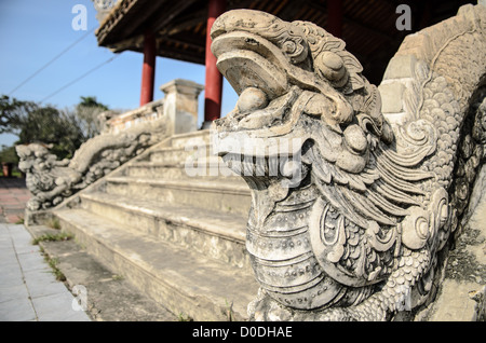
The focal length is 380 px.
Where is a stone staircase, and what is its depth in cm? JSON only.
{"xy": [172, 230], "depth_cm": 324.7}
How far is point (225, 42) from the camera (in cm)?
186.8
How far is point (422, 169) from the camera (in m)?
2.118
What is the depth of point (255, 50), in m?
1.853
